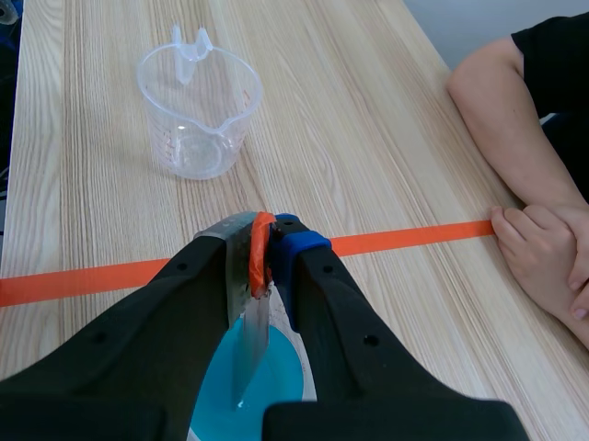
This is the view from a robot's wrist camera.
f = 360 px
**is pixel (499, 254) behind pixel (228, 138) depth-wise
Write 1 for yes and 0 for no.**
1

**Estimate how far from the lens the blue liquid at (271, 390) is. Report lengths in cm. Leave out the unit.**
24.0

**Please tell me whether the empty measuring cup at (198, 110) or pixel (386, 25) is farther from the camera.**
pixel (386, 25)

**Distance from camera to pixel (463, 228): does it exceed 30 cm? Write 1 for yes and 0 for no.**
1

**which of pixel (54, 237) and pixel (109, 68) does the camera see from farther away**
pixel (109, 68)

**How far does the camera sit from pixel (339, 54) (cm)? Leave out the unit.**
52.0

